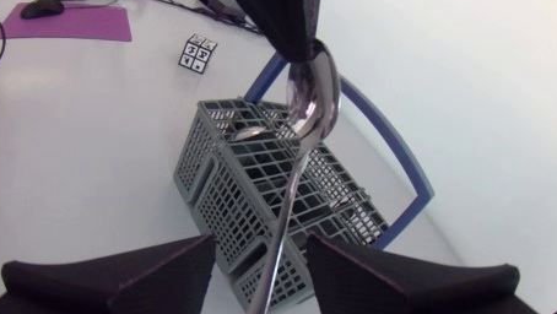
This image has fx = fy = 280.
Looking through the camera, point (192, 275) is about 0.093 m away.
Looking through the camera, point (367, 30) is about 0.743 m away.
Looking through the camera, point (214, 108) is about 0.290 m away.
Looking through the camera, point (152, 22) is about 0.662 m away.
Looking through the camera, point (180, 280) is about 0.083 m away.
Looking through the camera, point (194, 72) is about 0.564 m away.
